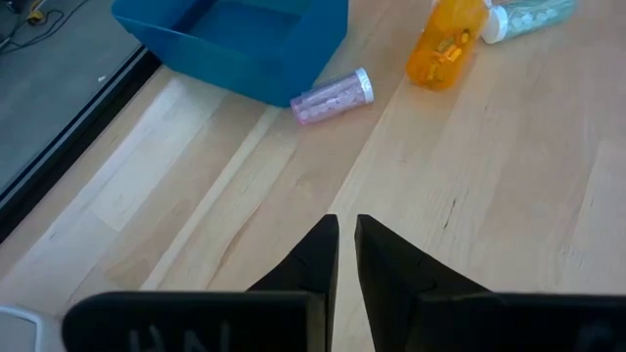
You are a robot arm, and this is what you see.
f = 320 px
viewer distance to the purple vial at column 334, row 95 (centimetres) ... 24.4
the point at column 492, row 145 vs the point at column 596, row 245 nearer ... point at column 596, row 245
the point at column 458, row 196 camera distance (centimetres) ... 21.0
the point at column 446, row 47 depth (centimetres) ... 23.4
3D dist the purple vial at column 334, row 95 to the point at column 446, row 47 (centimetres) ... 9.0
distance camera to the point at column 532, row 117 (centimetres) ... 22.5
range to the point at column 304, row 55 (centimetres) ... 24.1
